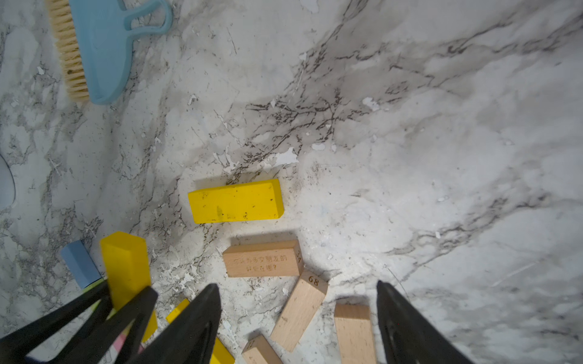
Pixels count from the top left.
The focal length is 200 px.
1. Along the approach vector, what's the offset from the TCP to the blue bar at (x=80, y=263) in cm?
About 14.1 centimeters.
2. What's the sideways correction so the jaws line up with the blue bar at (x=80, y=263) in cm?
Left: 29.7 centimeters.
